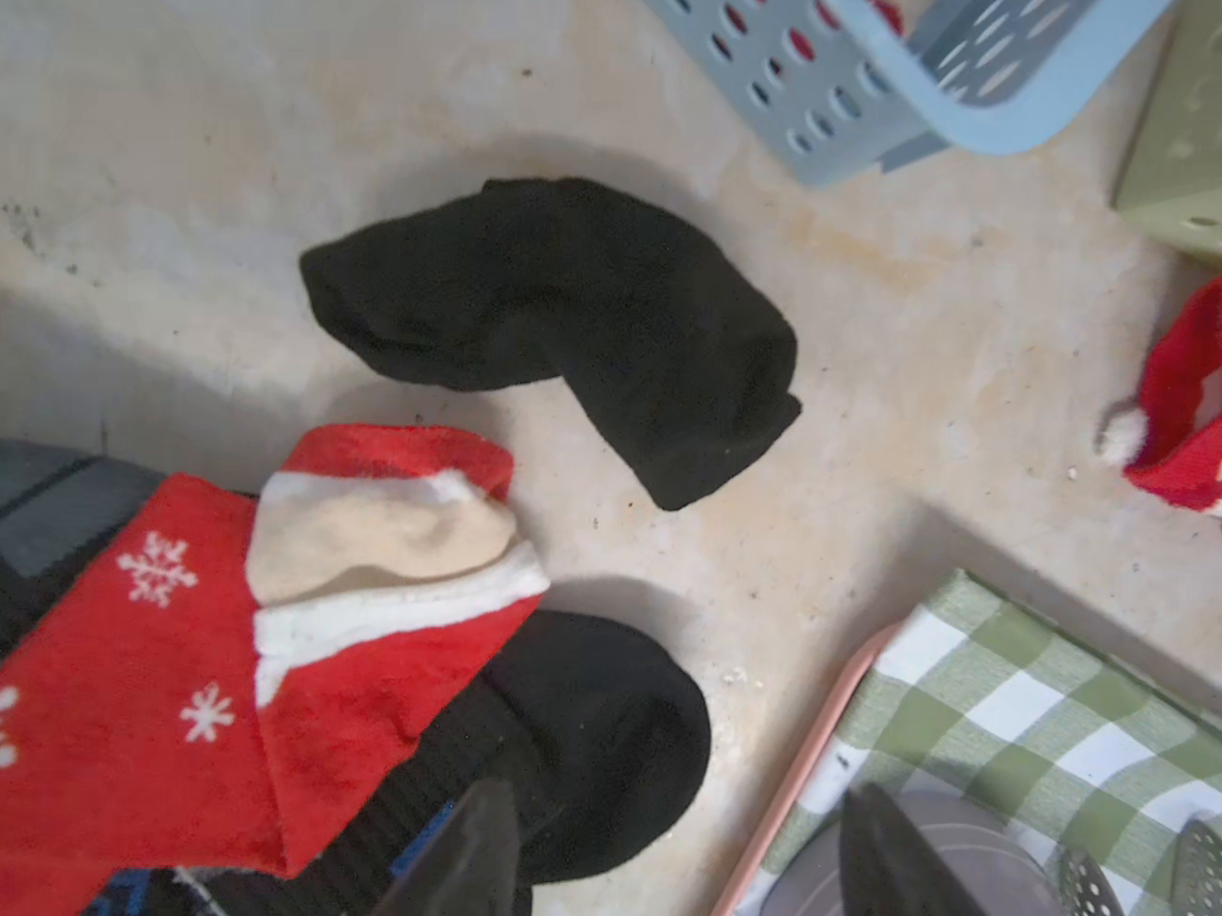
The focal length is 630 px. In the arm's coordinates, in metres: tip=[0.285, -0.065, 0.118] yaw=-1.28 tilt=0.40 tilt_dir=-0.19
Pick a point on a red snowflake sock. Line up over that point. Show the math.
Red snowflake sock: at (129, 709)
Spot straight below the gripper: (597, 579)
Offset right in the image ≈ -0.107 m
Offset up in the image ≈ -0.008 m
Image right, in the arm's axes = (cos(yaw), sin(yaw)) = (cos(-1.28), sin(-1.28)) = (0.287, -0.958)
Image up, in the arm's axes = (-sin(yaw), cos(yaw)) = (0.958, 0.287)
Move = offset right × image right + offset up × image up = -0.107 × (0.287, -0.958) + (-0.008) × (0.958, 0.287) = (-0.038, 0.100) m
Goal = tip + move = (0.285, -0.065) + (-0.038, 0.100) = (0.247, 0.035) m
Length of the move = √((-0.038)² + 0.100²) = 0.107 m
Already lined up (within 0.02 m)? 0.107 ≥ 0.02, so no
